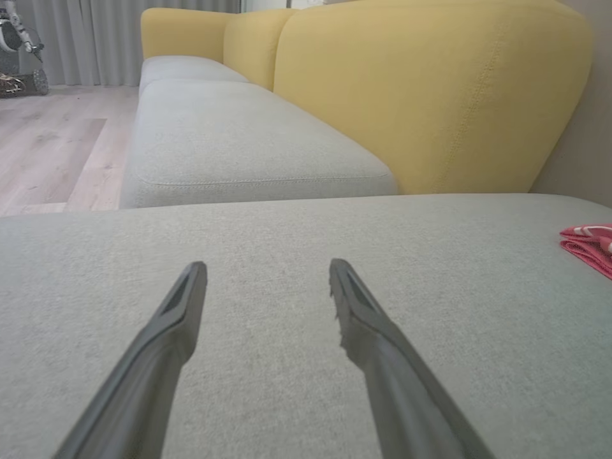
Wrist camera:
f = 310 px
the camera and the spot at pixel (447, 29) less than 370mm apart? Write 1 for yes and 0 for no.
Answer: 0
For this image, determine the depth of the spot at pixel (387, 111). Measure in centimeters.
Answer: 79.0cm
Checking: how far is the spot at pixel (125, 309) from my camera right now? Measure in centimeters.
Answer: 21.2cm
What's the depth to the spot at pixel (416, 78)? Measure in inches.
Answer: 27.7in
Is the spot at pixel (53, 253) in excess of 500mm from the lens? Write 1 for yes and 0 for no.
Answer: 0
